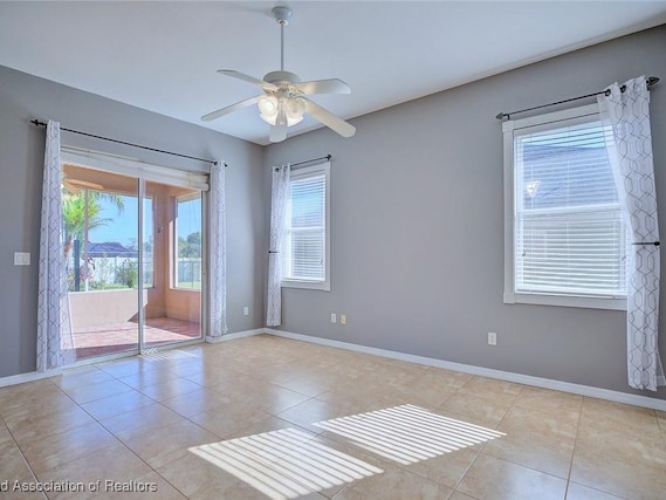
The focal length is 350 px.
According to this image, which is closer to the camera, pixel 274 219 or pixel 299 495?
pixel 299 495

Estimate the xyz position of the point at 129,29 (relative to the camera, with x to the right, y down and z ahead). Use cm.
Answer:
(-161, -174, 266)

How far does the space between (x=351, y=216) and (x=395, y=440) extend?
2.80 m

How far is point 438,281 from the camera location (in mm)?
3819

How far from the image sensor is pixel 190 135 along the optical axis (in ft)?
15.1

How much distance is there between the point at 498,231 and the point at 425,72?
5.58 feet

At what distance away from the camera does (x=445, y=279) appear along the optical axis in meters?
3.77

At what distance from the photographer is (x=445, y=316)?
12.4 feet

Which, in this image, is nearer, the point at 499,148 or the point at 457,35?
the point at 457,35

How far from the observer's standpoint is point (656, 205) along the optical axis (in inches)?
108

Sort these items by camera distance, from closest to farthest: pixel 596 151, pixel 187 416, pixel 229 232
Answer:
pixel 187 416, pixel 596 151, pixel 229 232

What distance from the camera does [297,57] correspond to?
307cm

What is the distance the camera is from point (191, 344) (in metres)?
4.64

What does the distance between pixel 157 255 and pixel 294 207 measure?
2000 mm

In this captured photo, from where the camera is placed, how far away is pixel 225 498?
67.2 inches

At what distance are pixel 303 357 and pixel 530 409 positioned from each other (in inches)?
91.2

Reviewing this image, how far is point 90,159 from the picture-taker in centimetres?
371

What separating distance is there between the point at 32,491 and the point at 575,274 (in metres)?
4.03

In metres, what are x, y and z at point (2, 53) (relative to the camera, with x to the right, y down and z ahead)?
(-2.88, -1.72, 2.90)

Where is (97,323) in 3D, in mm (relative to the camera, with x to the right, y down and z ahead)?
(-2764, 865, 3941)

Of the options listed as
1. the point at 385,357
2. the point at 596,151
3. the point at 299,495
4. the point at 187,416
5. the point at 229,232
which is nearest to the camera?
the point at 299,495

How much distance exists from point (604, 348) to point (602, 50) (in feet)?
8.18

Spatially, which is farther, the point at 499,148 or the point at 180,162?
the point at 180,162
